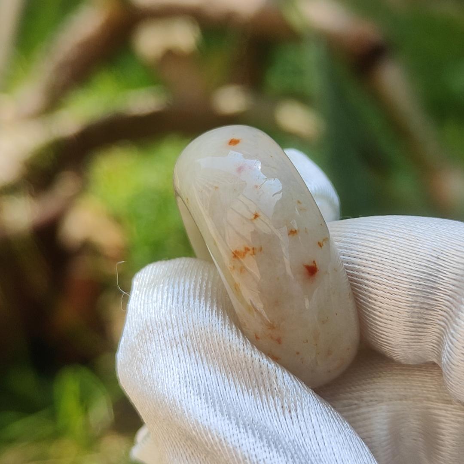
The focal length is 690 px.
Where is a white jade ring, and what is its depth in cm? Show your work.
Pixel: (270, 246)
Edges: (213, 131), (335, 376)
Apparent size = √((335 - 213)² + (376 - 131)²) = 274 px
Real size ≈ 2.6 cm
Distance = focal length × real size / apparent size = 690 × 2.6 / 274 = 6.5 cm
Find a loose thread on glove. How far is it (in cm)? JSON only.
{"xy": [119, 286], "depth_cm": 8.2}
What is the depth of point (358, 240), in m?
0.07
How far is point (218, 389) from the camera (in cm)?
6.9
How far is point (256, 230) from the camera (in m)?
0.07
